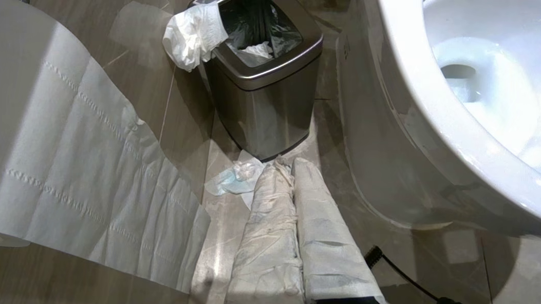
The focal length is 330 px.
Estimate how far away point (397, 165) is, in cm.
57.1
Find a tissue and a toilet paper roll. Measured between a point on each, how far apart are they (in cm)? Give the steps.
Tissue: pixel (196, 34), depth: about 54.4 cm
Toilet paper roll: pixel (54, 176), depth: about 16.0 cm
Offset across the image: about 25.2 cm
Depth offset = 54.4 - 16.0 = 38.4 cm
Total distance = sqrt(offset across the image^2 + depth offset^2) = sqrt(25.2^2 + 38.4^2) = 45.9 cm
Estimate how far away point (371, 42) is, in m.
0.46
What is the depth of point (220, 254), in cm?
72.8
